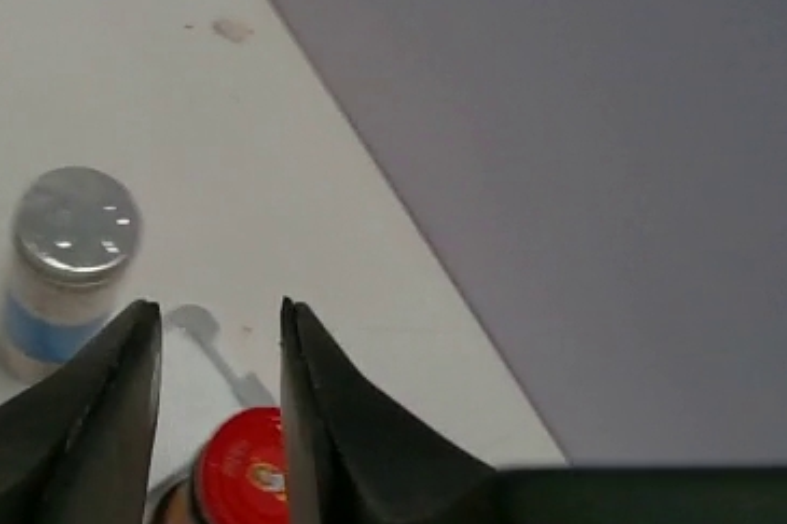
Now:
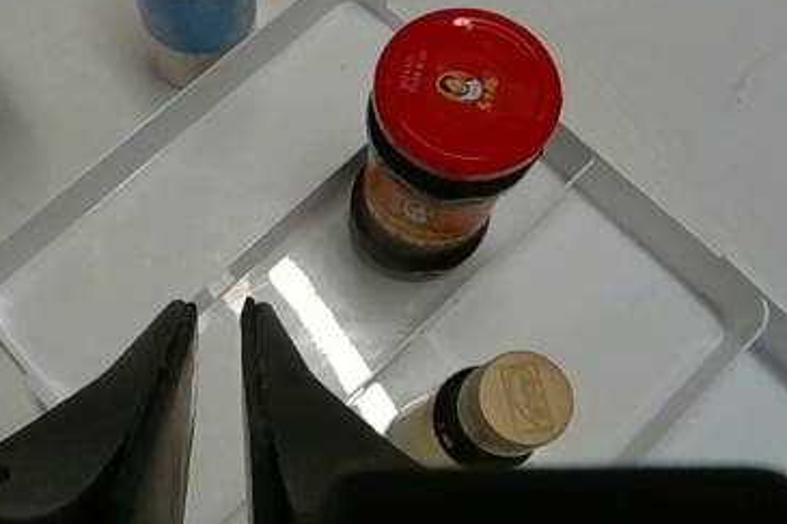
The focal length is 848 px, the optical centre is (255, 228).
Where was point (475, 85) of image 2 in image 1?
[279, 478]
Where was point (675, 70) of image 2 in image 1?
hidden
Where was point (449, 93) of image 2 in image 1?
[257, 482]
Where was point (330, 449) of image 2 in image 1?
on the gripper
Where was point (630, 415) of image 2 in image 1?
out of view
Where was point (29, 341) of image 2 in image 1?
out of view
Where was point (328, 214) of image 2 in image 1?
out of view
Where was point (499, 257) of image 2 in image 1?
out of view
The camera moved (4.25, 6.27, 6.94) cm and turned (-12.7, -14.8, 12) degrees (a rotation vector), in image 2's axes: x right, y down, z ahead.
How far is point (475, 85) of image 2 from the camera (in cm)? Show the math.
In image 1: (279, 478)
Lens distortion: small
Corrected for the turn = (279, 478) rotated by (12.7, 14.8, -12) degrees = (532, 257)
Parallax in y = 257 - 85 = 172 px
Pixels from centre = 257 - 228 = 29 px
Depth = (focal length * move down - pixels from centre * move ahead) / parallax = (848 * 6.27 - 29 * 6.94) / 172 = (5316.96 - 201.26) / 172 = 5115.7 / 172 = 29.7 cm
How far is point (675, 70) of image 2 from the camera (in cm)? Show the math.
In image 1: hidden, so can't triangulate
Depth by eye ~ 44.8 cm
